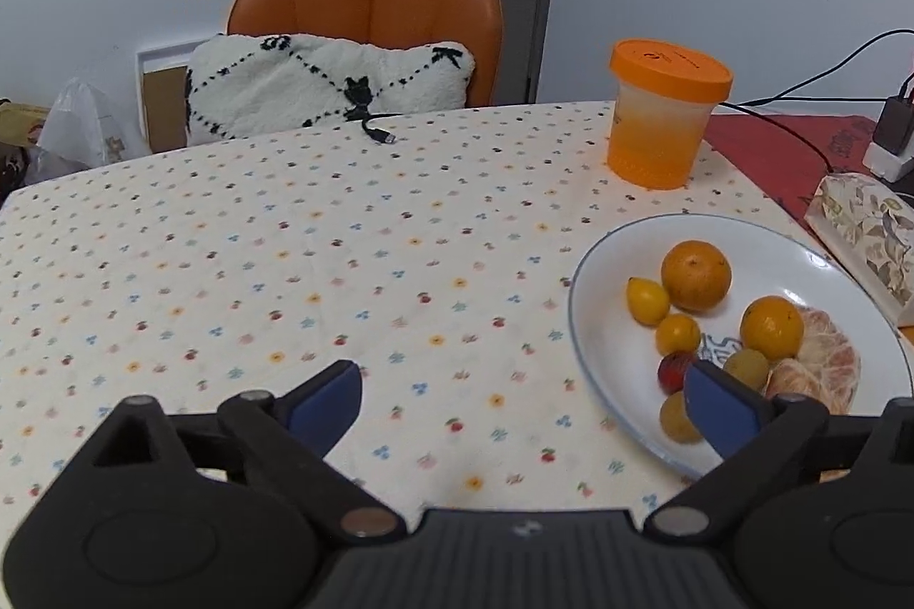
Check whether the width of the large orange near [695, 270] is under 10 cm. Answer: yes
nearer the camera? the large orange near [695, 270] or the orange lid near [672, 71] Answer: Of the orange lid near [672, 71] and the large orange near [695, 270], the one nearer the lens is the large orange.
